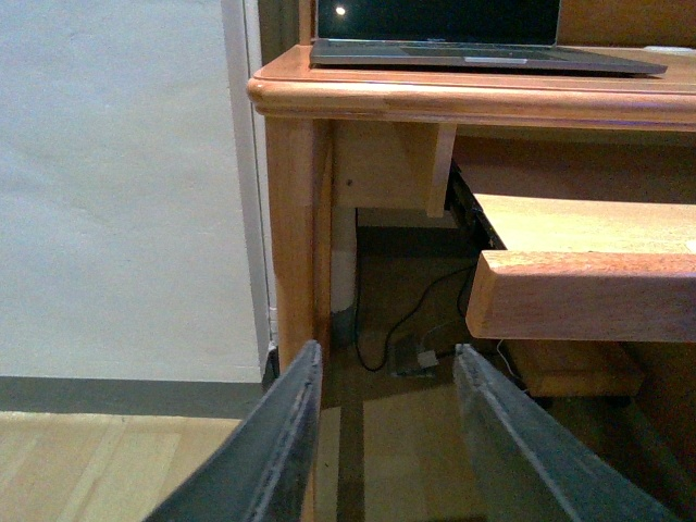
Input: Give me the direct distance from point (674,289) to point (519,473). (Unit: cm) No need to be exact.
Output: 20 centimeters
Input: Relative to the camera, is point (596,295) nearer than point (168,233)?
Output: yes
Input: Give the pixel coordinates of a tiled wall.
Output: tiled wall not found
